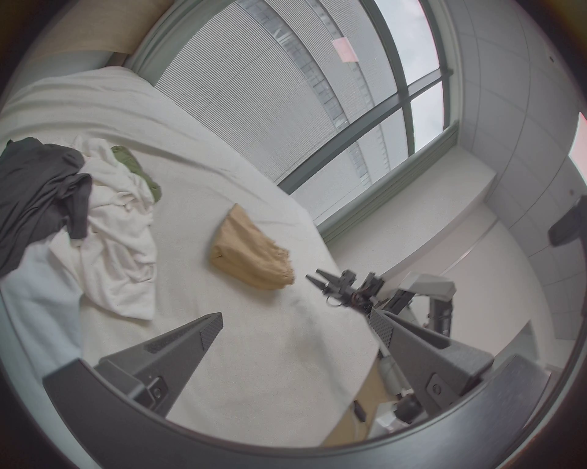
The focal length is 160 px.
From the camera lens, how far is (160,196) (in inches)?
11.11

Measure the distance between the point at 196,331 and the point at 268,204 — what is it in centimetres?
82.3

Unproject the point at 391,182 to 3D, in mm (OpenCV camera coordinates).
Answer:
(1208, -647, 1699)

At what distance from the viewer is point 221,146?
0.820 m

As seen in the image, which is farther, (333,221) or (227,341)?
(333,221)

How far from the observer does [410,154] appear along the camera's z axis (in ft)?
5.571

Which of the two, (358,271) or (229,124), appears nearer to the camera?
(229,124)

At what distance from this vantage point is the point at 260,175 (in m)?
1.107

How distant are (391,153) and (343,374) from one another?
84.48 inches

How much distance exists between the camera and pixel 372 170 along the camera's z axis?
1718mm

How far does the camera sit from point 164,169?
33.9 cm

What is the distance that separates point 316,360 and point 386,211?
2096 millimetres

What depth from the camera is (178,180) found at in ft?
1.205

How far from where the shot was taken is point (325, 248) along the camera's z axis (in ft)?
4.466

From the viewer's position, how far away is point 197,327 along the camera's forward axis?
6.6 centimetres

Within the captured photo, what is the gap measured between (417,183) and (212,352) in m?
2.612

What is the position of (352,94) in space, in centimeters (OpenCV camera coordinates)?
(51.5, -120.3, 102.8)

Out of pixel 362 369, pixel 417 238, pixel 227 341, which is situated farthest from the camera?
pixel 417 238

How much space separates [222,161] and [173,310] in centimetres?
69.5

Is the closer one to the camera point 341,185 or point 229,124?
point 229,124

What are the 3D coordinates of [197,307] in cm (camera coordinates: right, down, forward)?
(-16.9, 12.9, 24.1)

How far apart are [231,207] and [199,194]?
0.412 feet

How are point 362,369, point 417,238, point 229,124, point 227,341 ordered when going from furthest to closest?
point 417,238
point 229,124
point 362,369
point 227,341
